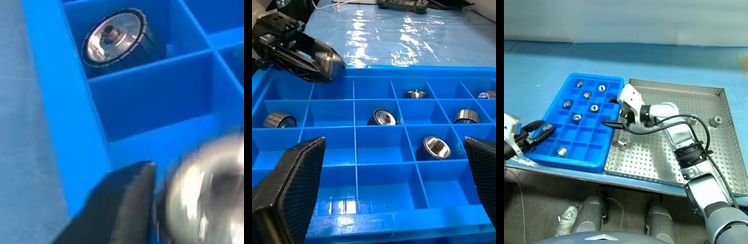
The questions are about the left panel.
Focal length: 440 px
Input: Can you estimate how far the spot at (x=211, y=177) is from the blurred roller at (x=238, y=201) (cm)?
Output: Just about 0.9 cm.
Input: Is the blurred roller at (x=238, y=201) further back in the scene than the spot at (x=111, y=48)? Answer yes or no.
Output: No.
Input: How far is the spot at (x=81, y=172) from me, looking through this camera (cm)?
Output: Estimated at 12.1 cm.
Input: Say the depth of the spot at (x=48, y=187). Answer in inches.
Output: The depth is 7.7 in.
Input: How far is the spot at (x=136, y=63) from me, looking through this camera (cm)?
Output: Roughly 19.7 cm from the viewpoint.
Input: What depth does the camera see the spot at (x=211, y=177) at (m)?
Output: I'd say 0.097 m.
